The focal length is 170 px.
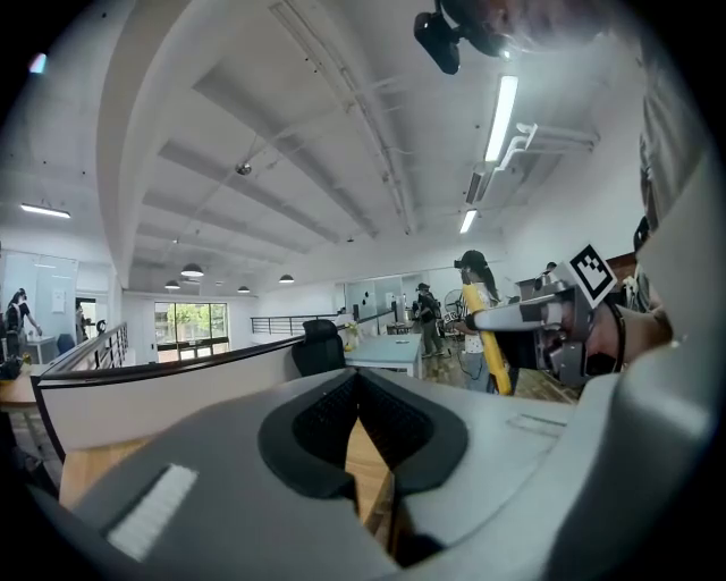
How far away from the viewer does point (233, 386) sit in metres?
0.708

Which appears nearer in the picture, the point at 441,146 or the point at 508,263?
the point at 441,146

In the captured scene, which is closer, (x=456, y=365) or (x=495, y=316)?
(x=495, y=316)

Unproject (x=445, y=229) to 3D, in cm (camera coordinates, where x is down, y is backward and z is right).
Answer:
(-183.7, -491.6, 267.2)

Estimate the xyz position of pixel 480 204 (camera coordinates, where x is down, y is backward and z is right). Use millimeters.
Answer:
(-2053, -3463, 2956)

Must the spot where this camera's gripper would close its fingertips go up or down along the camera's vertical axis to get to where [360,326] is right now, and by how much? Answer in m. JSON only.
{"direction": "down", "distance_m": 0.444}

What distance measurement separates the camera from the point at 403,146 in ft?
6.994

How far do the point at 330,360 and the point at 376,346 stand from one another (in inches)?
29.58

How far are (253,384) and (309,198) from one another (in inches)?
152.16

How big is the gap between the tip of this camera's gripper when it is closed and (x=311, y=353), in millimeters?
1206

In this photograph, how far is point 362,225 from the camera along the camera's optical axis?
4694 millimetres

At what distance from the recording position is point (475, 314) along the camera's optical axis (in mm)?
175

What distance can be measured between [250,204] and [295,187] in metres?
1.239

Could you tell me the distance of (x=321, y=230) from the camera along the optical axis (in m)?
5.152

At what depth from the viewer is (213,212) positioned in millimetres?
3227

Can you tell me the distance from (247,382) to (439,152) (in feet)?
11.782

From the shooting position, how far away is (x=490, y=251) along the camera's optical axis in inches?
172.91

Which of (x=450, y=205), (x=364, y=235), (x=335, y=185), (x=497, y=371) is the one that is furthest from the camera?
(x=364, y=235)

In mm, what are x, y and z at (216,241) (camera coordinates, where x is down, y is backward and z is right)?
(-1470, -4327, -4526)

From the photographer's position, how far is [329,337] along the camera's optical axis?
136.1 centimetres

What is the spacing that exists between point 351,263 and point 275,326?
3.519 meters

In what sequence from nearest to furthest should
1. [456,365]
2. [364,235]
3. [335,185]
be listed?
1. [456,365]
2. [335,185]
3. [364,235]

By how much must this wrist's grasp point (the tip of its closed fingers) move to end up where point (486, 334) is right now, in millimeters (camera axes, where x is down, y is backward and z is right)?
(0, -56, 135)

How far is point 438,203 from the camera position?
3.721 meters

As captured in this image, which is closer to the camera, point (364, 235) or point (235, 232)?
point (235, 232)

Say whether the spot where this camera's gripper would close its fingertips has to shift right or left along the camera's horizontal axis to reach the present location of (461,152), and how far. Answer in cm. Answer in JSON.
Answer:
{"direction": "right", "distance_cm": 162.3}

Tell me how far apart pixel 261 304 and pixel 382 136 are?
20.810 feet
